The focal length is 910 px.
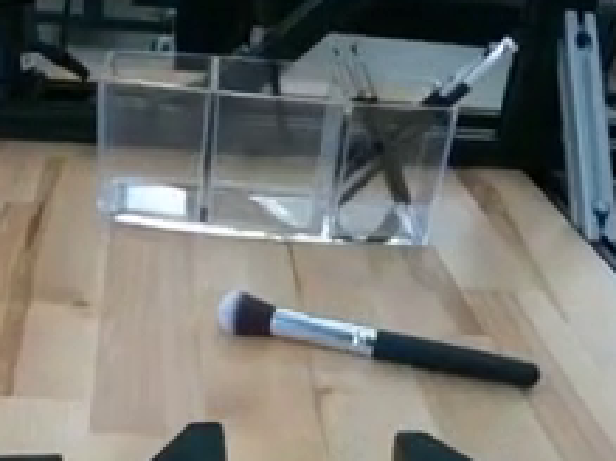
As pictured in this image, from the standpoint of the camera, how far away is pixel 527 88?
647mm

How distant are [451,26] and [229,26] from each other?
0.745 ft

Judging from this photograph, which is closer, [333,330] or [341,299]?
[333,330]

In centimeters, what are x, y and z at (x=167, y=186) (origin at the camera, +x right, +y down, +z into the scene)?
(-7.8, -2.3, 50.1)

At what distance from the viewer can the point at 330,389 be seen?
1.246 ft

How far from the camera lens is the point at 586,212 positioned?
0.580 m

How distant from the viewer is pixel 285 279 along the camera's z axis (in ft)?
1.533

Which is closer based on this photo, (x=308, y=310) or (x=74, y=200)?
(x=308, y=310)

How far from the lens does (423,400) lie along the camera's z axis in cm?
38.1

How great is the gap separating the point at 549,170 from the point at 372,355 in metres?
0.303

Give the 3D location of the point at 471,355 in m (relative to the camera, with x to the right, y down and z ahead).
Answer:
(0.070, 0.055, 0.401)

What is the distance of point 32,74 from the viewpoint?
0.623 m

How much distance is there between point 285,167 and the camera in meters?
0.503

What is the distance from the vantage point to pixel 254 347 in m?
0.402

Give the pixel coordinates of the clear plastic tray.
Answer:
(277, 150)

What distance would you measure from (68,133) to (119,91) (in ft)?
0.481

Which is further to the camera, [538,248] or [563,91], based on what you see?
[563,91]

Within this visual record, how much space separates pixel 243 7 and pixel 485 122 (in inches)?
13.40
